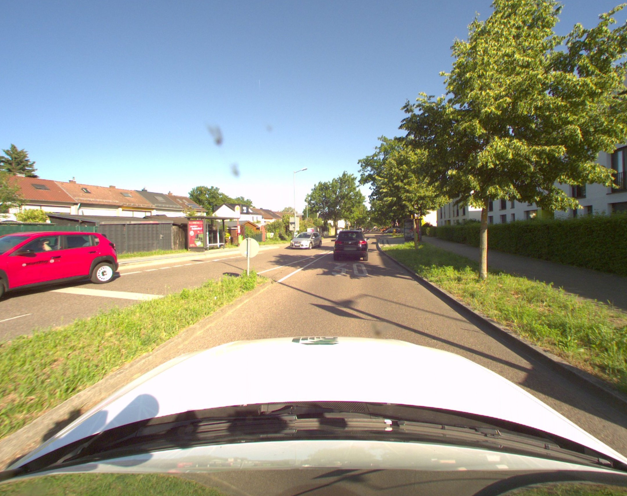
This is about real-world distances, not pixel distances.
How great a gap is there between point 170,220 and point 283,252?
7817 millimetres

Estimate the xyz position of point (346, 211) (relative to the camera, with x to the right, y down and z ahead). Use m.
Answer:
(7.03, -7.71, 59.37)

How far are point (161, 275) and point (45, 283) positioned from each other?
302 cm

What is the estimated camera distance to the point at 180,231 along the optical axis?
1947 cm

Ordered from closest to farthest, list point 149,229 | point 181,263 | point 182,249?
point 181,263, point 149,229, point 182,249

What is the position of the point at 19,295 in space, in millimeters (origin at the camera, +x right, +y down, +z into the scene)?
(-6963, 1099, 6693)

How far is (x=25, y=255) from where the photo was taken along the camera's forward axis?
6.53 metres

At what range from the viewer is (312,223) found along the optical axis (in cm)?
4783

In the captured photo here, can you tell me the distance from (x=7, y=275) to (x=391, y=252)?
664 inches

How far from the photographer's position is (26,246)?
660 cm

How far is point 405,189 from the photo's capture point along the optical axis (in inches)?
677

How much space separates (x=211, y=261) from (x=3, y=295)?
8.01 meters

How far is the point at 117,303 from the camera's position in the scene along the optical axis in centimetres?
596

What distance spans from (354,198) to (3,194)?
4835 cm

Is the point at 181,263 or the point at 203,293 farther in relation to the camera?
the point at 181,263

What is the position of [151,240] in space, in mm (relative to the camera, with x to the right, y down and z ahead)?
(-9924, -453, 17184)

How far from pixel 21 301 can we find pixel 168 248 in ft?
41.3

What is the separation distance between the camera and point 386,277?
9.46m

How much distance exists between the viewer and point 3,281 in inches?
243

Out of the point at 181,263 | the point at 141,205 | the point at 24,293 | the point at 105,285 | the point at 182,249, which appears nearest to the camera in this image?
the point at 24,293

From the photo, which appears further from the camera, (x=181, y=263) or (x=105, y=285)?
(x=181, y=263)

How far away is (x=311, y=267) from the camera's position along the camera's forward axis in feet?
39.1

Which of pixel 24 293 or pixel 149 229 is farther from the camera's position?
pixel 149 229
